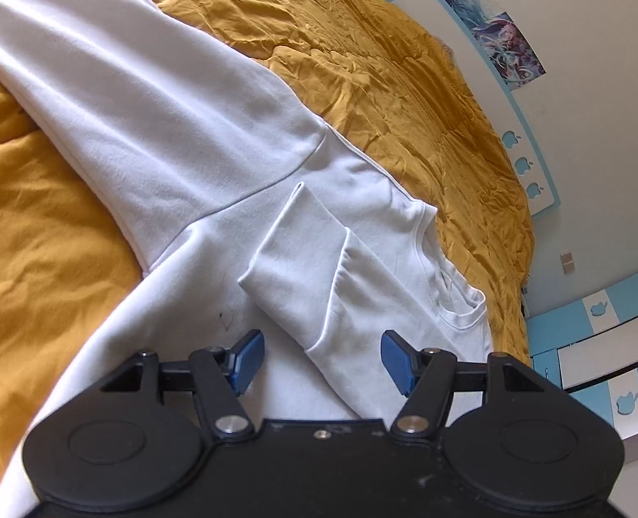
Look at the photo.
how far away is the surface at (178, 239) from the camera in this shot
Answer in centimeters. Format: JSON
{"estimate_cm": 13.4}

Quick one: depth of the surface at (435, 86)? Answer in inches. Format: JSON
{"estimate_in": 43.5}

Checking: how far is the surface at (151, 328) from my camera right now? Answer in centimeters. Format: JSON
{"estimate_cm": 10.3}

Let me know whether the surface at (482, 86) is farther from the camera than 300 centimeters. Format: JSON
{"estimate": false}

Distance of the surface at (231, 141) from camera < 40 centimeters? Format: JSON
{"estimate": true}

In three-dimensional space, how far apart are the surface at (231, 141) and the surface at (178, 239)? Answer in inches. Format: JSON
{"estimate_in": 3.4}

